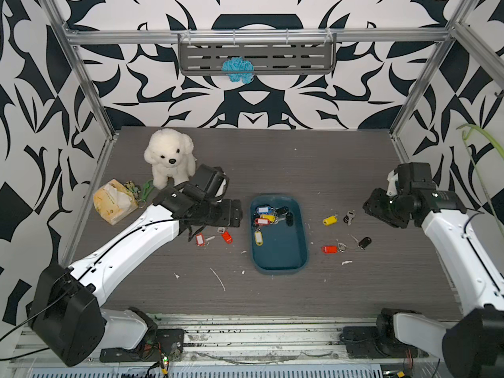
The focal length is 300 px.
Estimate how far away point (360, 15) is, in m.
0.924
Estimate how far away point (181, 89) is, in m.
1.119
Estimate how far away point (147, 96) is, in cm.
114.0
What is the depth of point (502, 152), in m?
0.720
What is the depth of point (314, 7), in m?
0.896
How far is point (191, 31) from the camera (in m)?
0.936
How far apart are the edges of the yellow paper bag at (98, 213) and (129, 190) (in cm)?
11.5
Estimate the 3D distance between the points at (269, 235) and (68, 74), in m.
0.839
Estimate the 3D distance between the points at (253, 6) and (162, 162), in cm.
54.2
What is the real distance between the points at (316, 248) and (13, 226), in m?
0.827
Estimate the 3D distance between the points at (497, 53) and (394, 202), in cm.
50.6
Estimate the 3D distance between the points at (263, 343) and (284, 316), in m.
0.086
